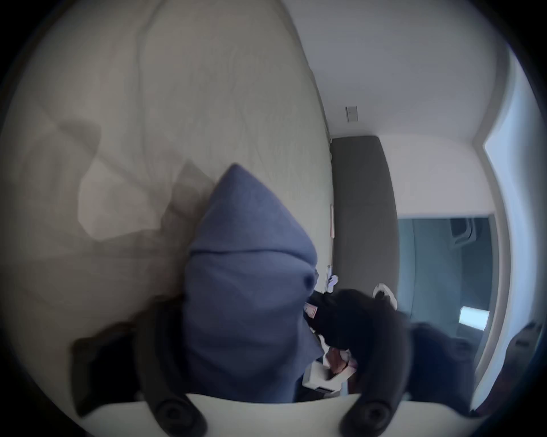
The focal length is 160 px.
What is the depth value of point (377, 238)? Use cm. No need to be exact.
99cm

Tell me which of point (360, 190) and point (377, 270) is more distant from the lens.
point (360, 190)

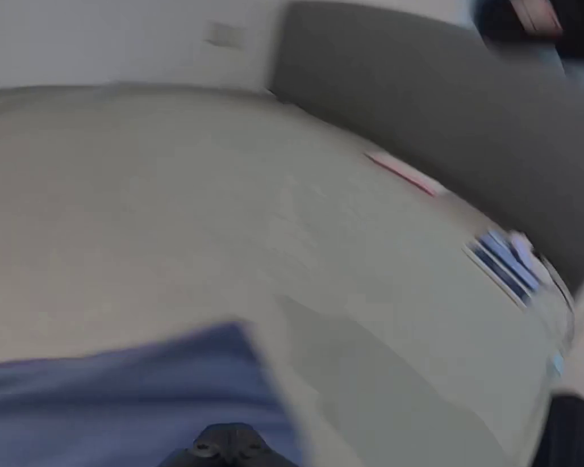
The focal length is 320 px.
What is the depth value of point (182, 28)? Use cm. No need to be exact.
114cm

Tell me which of point (419, 197) and point (399, 155) is more distant from the lens.
point (399, 155)

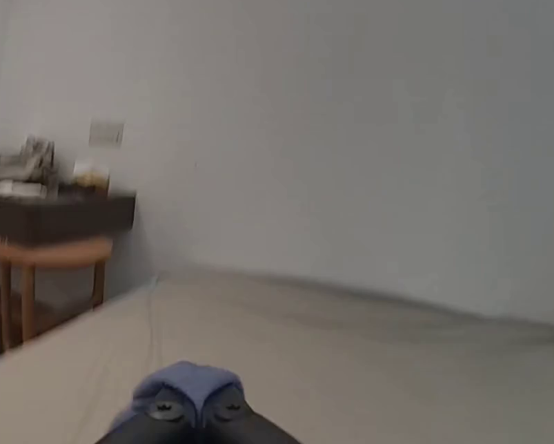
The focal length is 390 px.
What is the depth value of point (374, 213)? Use cm. No need to be exact.
142cm

Tell me which of point (421, 365) and point (522, 181) is more distant from the lens.
point (522, 181)

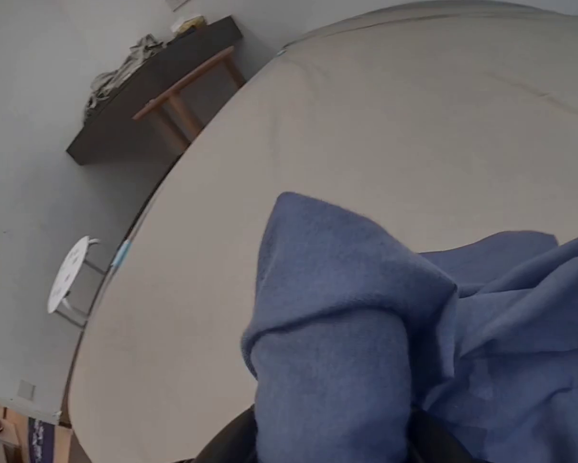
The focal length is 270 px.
What is the depth value of point (236, 200)? Use cm. No need to be exact.
33cm

Tell me which of point (239, 263) and point (137, 103) is more distant from the lens.
point (137, 103)

